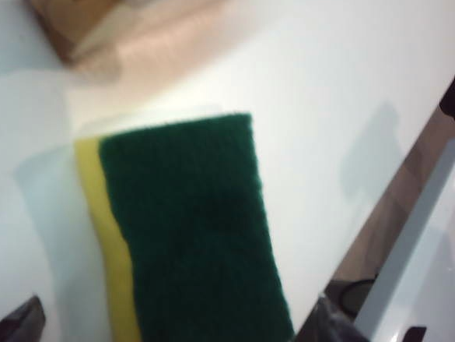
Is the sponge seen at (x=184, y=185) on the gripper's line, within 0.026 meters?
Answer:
Yes.
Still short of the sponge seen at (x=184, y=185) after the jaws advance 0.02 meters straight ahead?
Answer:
Yes.
